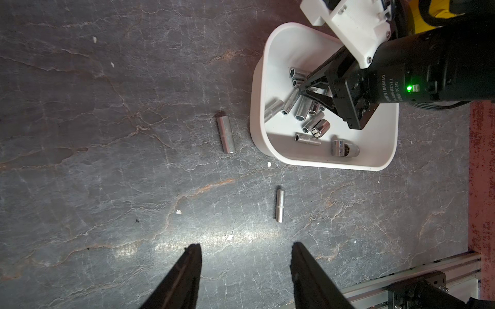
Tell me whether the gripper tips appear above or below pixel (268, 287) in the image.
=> above
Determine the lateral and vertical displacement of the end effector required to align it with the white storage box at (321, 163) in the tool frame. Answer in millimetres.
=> right 97 millimeters, down 23 millimeters
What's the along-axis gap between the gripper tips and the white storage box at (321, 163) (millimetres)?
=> around 130 millimeters
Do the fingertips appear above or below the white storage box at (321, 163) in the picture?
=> below
